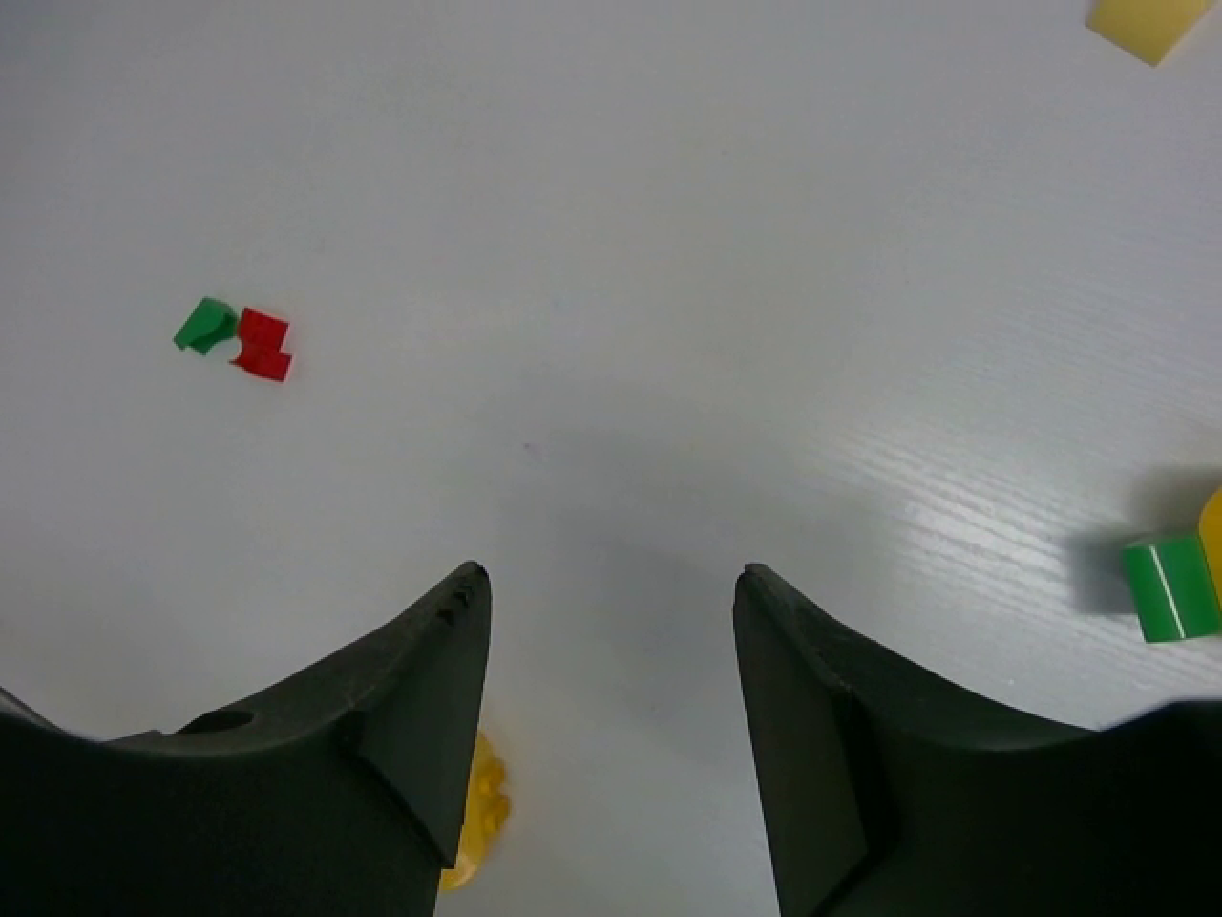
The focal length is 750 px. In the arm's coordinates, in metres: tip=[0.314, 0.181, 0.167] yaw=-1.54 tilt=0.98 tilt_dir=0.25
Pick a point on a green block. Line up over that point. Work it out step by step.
Green block: pixel (1171, 587)
Spot straight below the gripper: (746, 557)
Gap right in the picture ≈ 0.143 m
Gap up in the picture ≈ -0.009 m
Picture right, in the arm's axes = (cos(yaw), sin(yaw)) = (cos(-1.54), sin(-1.54)) = (0.031, -1.000)
Picture up, in the arm's axes = (-sin(yaw), cos(yaw)) = (1.000, 0.031)
Move = gap right × picture right + gap up × picture up = 0.143 × (0.031, -1.000) + (-0.009) × (1.000, 0.031) = (-0.005, -0.143) m
New position = tip + move = (0.314, 0.181) + (-0.005, -0.143) = (0.309, 0.038) m
Length of the move = √((-0.005)² + (-0.143)²) = 0.143 m
Lined up before moving (within 0.02 m)? 0.143 ≥ 0.02, so no
